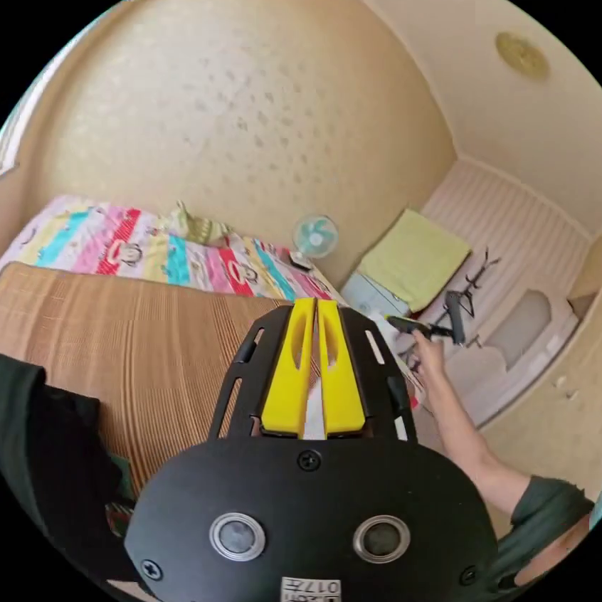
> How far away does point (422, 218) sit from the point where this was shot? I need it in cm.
about 246.0 centimeters
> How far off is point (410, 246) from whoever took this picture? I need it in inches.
about 100.0 inches
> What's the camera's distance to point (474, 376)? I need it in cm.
about 192.8 centimeters
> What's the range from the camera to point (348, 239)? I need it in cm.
about 260.3 centimeters
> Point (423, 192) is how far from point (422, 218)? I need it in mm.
about 538 millimeters
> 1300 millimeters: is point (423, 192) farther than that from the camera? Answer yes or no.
yes
